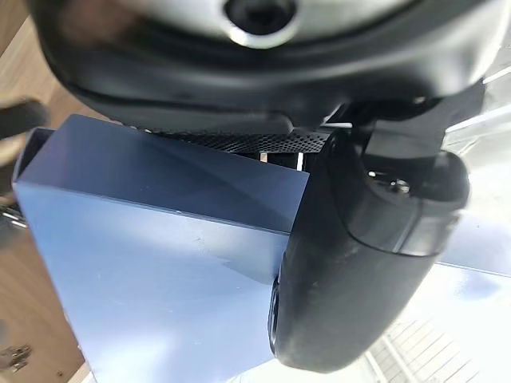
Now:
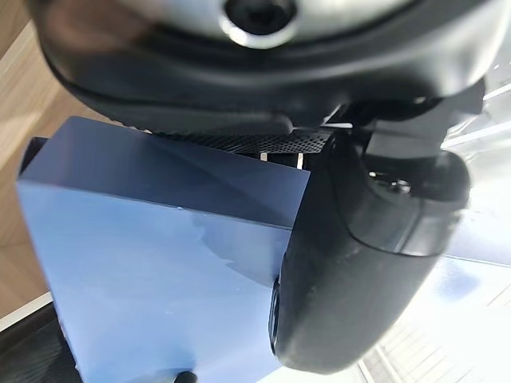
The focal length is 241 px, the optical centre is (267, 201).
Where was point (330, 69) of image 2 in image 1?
on the gripper
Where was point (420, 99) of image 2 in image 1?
on the gripper
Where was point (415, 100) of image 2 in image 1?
on the gripper
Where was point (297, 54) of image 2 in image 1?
on the gripper
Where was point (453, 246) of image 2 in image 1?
hidden
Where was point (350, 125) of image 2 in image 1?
on the gripper
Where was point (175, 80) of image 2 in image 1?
on the gripper
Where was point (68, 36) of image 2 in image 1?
on the gripper
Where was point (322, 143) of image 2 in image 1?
on the gripper
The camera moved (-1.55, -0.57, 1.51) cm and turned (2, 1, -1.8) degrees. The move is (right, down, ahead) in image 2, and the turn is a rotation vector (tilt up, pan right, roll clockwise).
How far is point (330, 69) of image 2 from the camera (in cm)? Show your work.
Match in image 1: it moves with the camera, so can't triangulate
Depth by eye ≈ 4.8 cm
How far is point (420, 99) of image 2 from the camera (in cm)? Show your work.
Match in image 1: it moves with the camera, so can't triangulate
Depth by eye ≈ 5.1 cm
